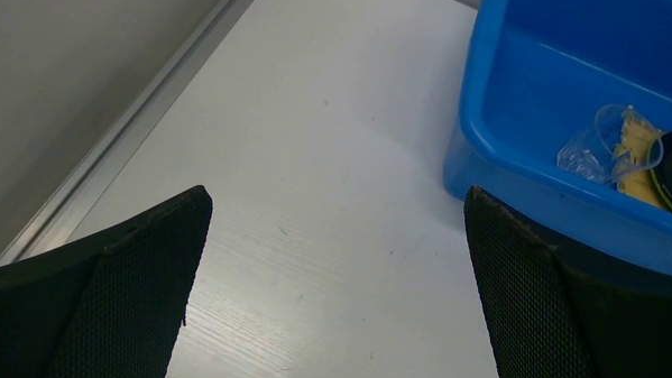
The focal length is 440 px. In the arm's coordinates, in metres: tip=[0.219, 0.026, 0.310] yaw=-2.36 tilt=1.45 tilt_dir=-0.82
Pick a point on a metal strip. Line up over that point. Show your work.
Metal strip: at (64, 211)
Spot straight below the gripper: (269, 334)
Error right in the image ~ -0.207 m
Error up in the image ~ 0.101 m
Image right, in the arm's axes = (cos(yaw), sin(yaw)) = (cos(-2.36), sin(-2.36)) = (-0.710, -0.704)
Image up, in the arm's axes = (-sin(yaw), cos(yaw)) = (0.704, -0.710)
Move = error right * image right + error up * image up = -0.207 * (-0.710, -0.704) + 0.101 * (0.704, -0.710) = (0.218, 0.074) m
Goal = tip + move = (0.219, 0.026) + (0.218, 0.074) = (0.437, 0.100) m
Distance to move = sqrt(0.218**2 + 0.074**2) = 0.230 m
Lined up before the move (within 0.02 m)? 0.230 >= 0.02, so no
